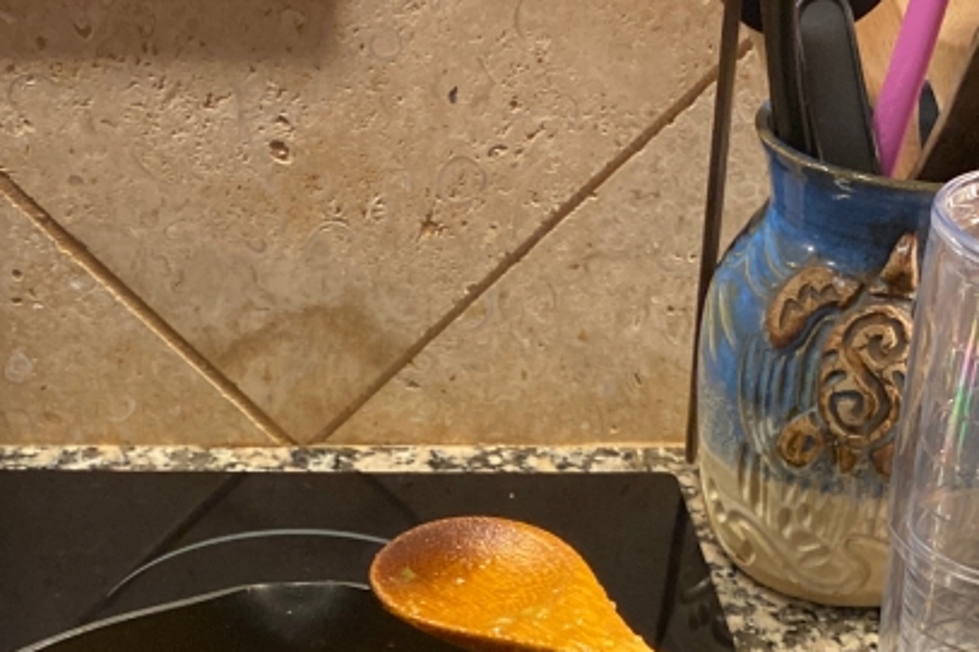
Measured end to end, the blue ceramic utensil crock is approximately 154mm.
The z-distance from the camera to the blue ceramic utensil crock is 914mm.
